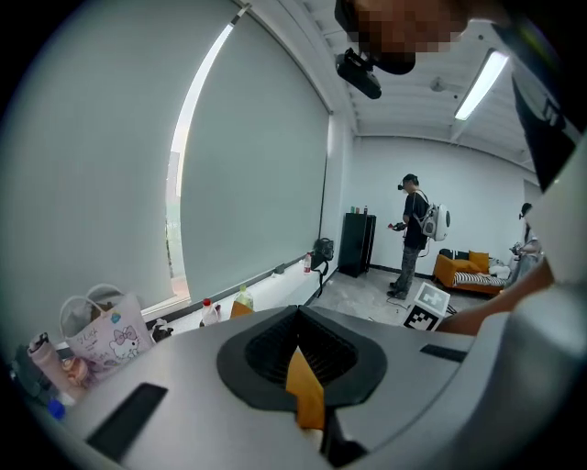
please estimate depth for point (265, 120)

about 0.768 meters

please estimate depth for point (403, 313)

about 1.208 meters

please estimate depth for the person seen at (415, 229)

about 1.310 meters

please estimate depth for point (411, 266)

about 1.376 meters

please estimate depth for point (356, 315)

about 1.237 meters

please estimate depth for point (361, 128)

about 2.182 meters

